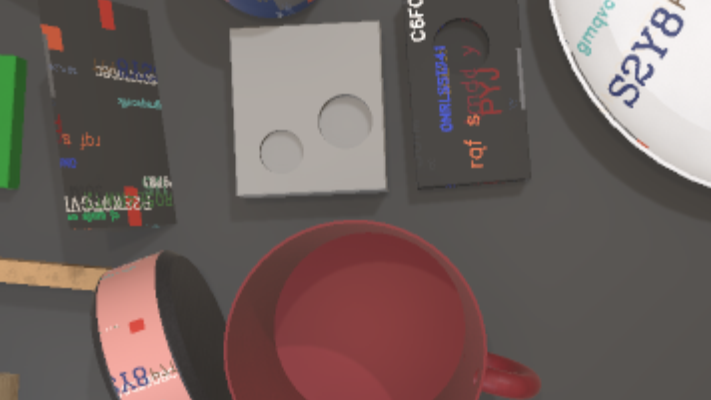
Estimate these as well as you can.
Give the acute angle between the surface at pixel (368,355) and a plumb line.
90 deg
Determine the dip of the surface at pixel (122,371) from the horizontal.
0 deg
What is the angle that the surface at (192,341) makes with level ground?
89 deg
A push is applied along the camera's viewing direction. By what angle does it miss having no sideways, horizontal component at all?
5 deg
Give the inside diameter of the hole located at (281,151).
2 centimeters
